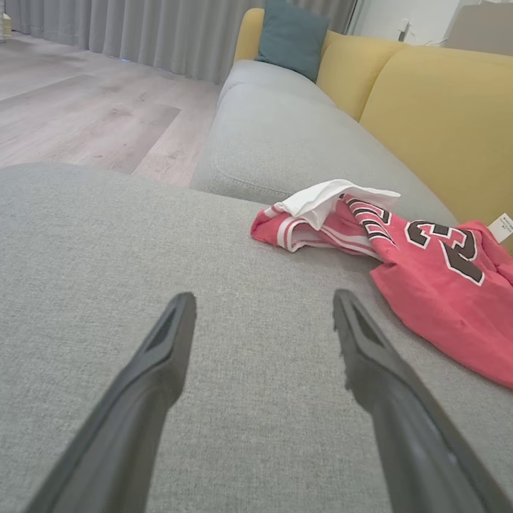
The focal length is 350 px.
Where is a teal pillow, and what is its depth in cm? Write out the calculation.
Position in the image: (292, 40)
Opposite edges: (261, 32), (322, 45)
Apparent size = sqrt((322 - 261)^2 + (45 - 32)^2) = 62 px
Actual size ≈ 43.5 cm
Depth = focal length * actual size / apparent size = 350 * 43.5 / 62 = 245.6 cm
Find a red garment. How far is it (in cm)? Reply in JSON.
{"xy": [450, 278], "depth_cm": 30.6}
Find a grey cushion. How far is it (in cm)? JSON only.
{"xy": [286, 143], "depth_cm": 75.2}
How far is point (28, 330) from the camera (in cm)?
20.9
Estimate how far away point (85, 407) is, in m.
0.181
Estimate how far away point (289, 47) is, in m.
2.401
